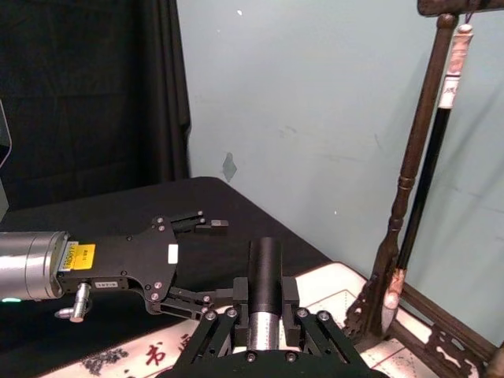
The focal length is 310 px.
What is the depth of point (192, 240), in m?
0.53
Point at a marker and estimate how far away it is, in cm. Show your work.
Position in the image: (265, 268)
Opposite edges: (248, 293), (281, 294)
Size in pixels = √((281 − 248)² + (294 − 293)²) = 33 px
Physical size ≈ 1.7 cm
Depth = focal length × physical size / size in pixels = 310 × 1.7 / 33 = 16.0 cm
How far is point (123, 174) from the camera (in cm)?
88.1
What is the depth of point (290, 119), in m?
0.52
